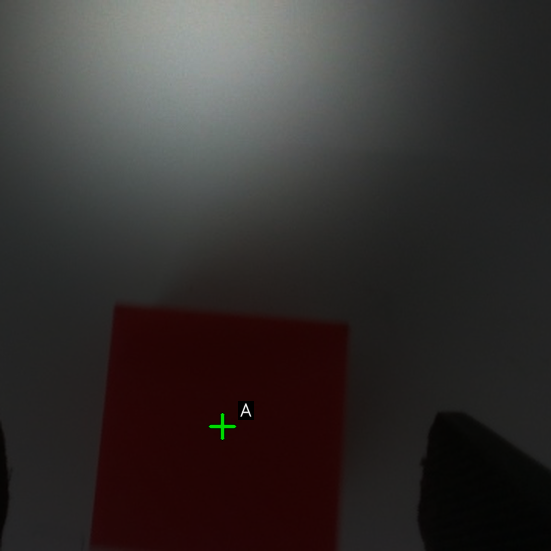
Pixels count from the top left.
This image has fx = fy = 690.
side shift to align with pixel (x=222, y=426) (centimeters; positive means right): +0.3
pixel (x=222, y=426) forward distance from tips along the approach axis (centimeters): 2.2
